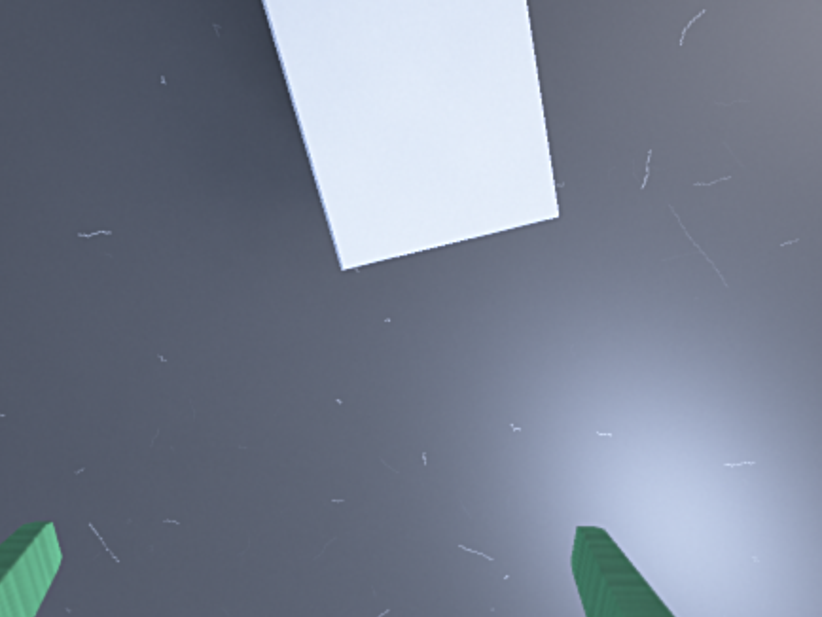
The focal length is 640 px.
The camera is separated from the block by 14.5 cm.
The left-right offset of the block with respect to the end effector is 1.6 cm to the right.
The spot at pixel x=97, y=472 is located 22.9 cm from the end effector's fingertips.
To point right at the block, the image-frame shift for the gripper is up.
